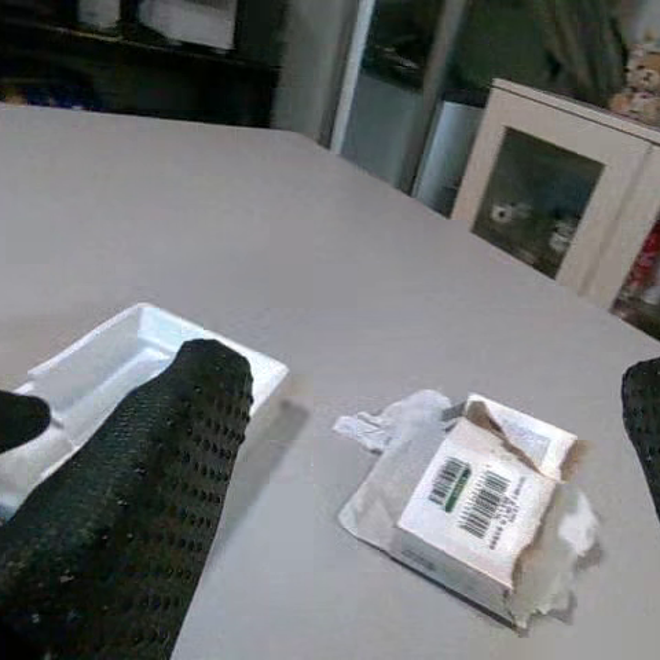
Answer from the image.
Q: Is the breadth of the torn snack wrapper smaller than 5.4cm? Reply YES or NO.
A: NO.
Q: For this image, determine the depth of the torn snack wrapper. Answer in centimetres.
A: About 25.5cm.
